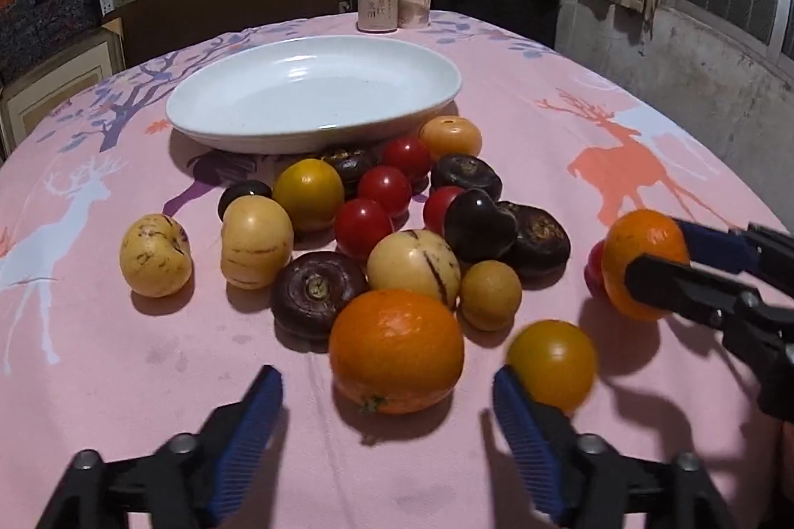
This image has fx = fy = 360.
To place the white dish at (301, 94) at the speckled yellow round fruit at (154, 252), the robot would have to move it horizontally to the left in the image.
direction to move the speckled yellow round fruit at (154, 252) to reach the orange at (397, 345), left or right: right
To get to the spot where the cherry tomato at (383, 185) is, the white dish at (301, 94) should go, by the camera's axes, 8 cm right, 12 cm down and 11 cm back.
The orange at (397, 345) is the target; the vertical direction the speckled yellow round fruit at (154, 252) needs to travel in the image is down.
